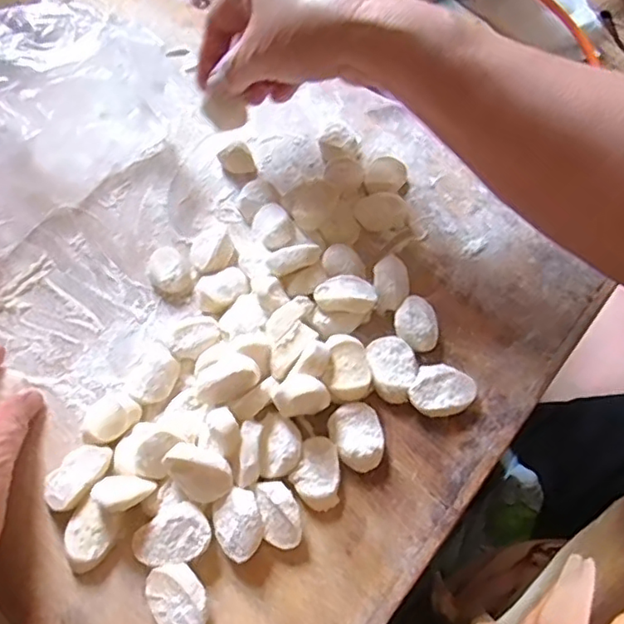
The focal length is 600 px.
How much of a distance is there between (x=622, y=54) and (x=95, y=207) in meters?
0.574

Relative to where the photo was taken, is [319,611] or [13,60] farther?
[13,60]

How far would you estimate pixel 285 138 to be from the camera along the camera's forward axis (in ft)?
1.379

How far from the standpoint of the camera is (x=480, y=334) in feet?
1.106

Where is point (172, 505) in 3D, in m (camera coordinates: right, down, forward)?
(-0.068, 0.095, 0.293)

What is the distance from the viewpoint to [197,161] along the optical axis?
41.9cm

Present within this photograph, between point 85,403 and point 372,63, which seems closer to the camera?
point 372,63

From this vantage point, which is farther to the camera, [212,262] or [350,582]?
[212,262]

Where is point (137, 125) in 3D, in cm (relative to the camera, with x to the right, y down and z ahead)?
(-11.9, -12.7, 40.9)

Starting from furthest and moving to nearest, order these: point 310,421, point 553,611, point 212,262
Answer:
point 212,262
point 310,421
point 553,611

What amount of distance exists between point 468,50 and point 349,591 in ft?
0.846

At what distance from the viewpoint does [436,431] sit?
1.026ft

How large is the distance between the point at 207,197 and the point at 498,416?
0.760 feet

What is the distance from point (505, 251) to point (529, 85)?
11.6 cm

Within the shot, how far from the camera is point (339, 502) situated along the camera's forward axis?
11.73 inches

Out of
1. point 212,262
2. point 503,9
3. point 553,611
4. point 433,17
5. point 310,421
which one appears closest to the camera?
point 553,611

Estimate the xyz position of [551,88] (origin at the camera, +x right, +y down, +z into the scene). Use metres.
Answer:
(0.107, -0.100, 0.268)

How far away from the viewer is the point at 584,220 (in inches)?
11.17

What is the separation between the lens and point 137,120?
0.408 m

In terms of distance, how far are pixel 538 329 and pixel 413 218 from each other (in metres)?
0.102

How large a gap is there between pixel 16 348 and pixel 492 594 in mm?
324

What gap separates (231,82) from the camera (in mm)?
354

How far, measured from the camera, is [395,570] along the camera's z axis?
0.927 feet
